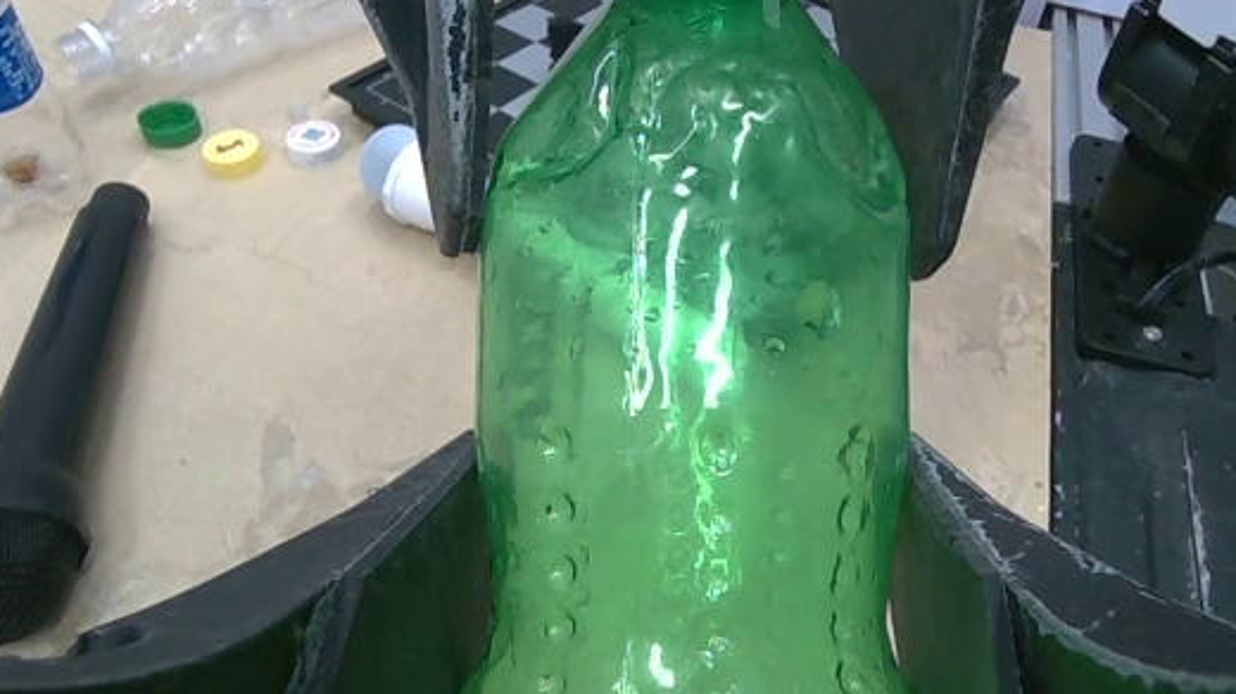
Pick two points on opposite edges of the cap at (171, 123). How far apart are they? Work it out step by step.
Physical size ~ 3.2 cm
Edge pixels: (139, 123), (200, 123)
Size in the image = 200 - 139 = 61 px
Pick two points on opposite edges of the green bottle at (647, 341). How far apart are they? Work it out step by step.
Physical size ~ 5.5 cm
Edge pixels: (481, 341), (906, 341)
Size in the image = 906 - 481 = 425 px
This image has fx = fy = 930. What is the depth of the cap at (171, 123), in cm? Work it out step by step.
Depth = focal length * physical size / size in the image = 930 * 3.2 / 61 = 48.8 cm
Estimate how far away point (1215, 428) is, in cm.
45.0
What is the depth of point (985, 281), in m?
0.52
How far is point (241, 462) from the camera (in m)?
0.38
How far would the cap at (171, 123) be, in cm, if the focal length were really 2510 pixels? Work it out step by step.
Depth = focal length * physical size / size in the image = 2510 * 3.2 / 61 = 131.7 cm
